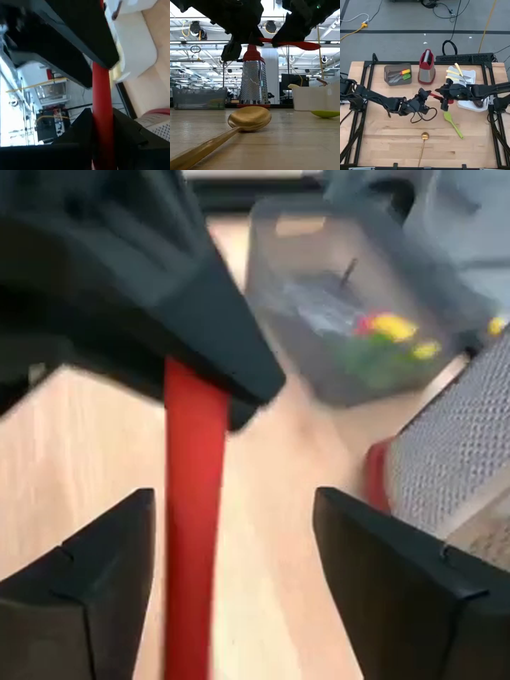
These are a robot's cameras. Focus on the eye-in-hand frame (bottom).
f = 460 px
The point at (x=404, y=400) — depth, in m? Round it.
The camera is 0.42 m from the point at (x=404, y=400).
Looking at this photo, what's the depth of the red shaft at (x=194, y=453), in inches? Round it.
The depth is 4 in.
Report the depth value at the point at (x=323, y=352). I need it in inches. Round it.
That's 15 in.
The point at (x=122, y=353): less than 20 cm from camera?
Yes
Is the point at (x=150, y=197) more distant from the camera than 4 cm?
Yes
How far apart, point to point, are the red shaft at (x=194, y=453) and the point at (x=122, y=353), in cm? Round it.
I get 4 cm.
